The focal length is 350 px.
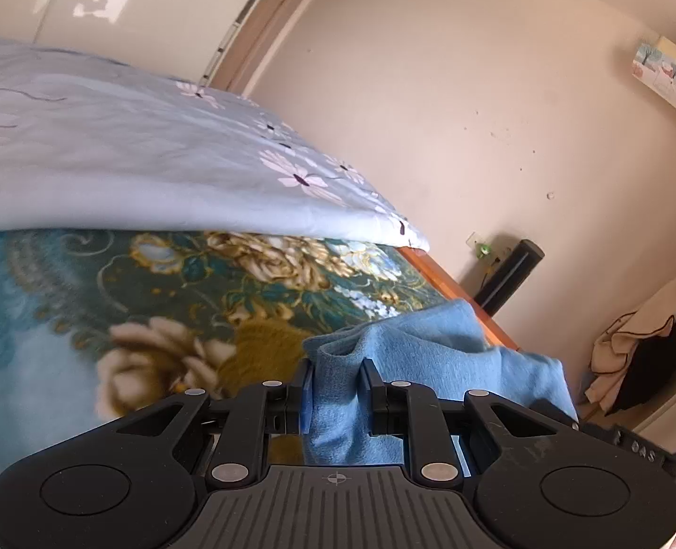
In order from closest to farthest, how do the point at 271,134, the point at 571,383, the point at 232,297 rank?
the point at 232,297 < the point at 271,134 < the point at 571,383

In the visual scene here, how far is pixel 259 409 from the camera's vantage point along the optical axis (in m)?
0.086

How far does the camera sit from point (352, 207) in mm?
814

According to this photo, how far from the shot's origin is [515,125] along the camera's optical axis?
1732 mm

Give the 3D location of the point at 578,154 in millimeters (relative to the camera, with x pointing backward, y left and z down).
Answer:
(-1525, -1310, -671)

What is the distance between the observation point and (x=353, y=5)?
2375mm

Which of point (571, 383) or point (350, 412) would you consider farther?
point (571, 383)

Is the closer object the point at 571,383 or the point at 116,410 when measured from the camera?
the point at 116,410

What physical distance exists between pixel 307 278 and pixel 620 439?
50.0 cm

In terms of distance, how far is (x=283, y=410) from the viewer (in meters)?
0.099

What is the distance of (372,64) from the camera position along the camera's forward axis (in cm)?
229.7

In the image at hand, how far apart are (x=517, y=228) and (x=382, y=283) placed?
1.392 m

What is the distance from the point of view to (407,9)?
82.40 inches

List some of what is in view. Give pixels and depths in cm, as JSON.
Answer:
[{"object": "flowery bed blanket", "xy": [255, 267], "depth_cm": 51.9}, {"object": "pale blue quilt", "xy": [118, 158], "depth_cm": 42.9}]

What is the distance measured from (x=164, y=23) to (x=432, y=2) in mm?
1861

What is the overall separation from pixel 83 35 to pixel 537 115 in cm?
238.5

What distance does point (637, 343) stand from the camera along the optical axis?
3.970 feet

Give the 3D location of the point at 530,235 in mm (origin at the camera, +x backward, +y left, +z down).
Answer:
(-1715, -1044, -223)
